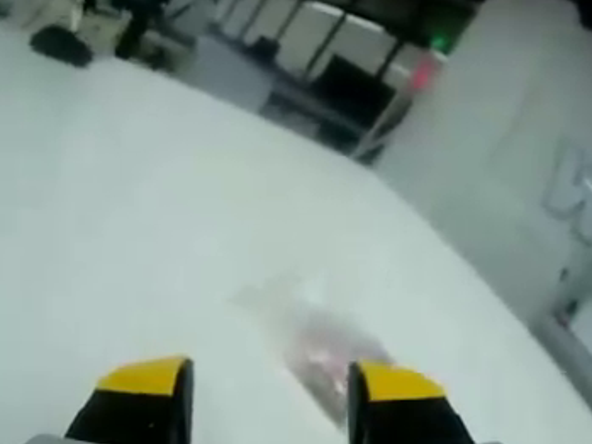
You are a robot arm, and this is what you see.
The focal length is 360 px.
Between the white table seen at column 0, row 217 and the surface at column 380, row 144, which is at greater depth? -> the surface at column 380, row 144
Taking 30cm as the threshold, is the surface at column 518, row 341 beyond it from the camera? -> yes
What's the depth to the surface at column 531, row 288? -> 217.8cm
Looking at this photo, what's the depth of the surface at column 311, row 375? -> 21.6cm
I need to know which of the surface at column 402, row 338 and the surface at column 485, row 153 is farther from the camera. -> the surface at column 485, row 153
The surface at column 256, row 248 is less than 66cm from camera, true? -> yes
